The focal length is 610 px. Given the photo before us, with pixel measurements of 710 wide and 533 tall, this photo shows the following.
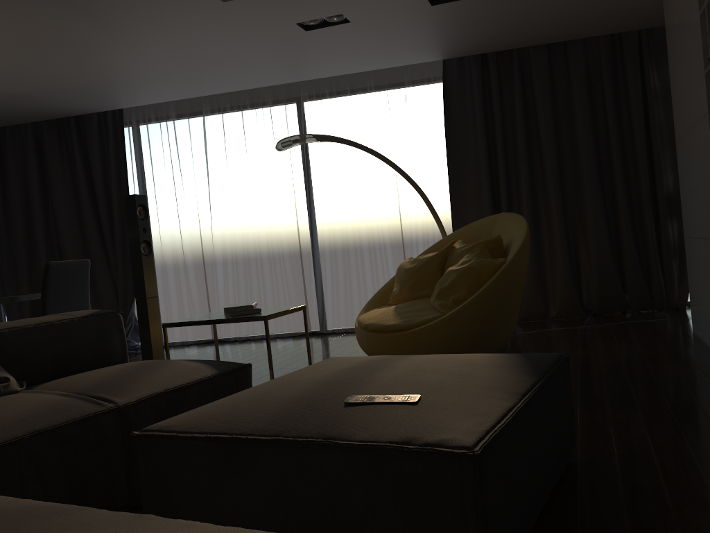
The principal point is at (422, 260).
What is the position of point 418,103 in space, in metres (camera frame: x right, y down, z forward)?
(-0.03, -1.57, 6.12)

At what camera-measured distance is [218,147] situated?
21.2ft

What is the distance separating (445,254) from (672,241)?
241 centimetres

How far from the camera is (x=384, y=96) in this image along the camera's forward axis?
243 inches

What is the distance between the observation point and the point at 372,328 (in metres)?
3.80

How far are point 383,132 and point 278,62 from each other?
4.52ft

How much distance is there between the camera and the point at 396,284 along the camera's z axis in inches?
179

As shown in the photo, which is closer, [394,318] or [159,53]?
[394,318]

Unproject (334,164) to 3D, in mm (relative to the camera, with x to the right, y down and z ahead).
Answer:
(-904, -988, 6308)

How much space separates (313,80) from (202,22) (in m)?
2.17

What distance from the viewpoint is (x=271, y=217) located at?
6.42 meters

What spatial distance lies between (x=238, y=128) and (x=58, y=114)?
5.71 feet

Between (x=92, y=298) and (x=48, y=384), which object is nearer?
(x=48, y=384)

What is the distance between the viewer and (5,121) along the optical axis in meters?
6.21

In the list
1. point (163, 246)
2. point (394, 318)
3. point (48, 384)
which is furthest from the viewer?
point (163, 246)

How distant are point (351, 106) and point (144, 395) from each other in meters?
4.56

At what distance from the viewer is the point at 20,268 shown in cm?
657

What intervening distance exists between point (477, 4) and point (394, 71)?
1930 mm

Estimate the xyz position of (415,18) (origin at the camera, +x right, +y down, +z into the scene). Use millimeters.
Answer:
(-45, -1785, 4503)

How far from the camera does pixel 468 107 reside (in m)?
5.74

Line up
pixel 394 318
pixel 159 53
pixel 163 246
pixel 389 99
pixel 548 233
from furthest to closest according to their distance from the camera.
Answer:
pixel 163 246
pixel 389 99
pixel 548 233
pixel 159 53
pixel 394 318

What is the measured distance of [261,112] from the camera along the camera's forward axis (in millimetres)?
6418

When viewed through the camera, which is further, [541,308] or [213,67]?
[541,308]
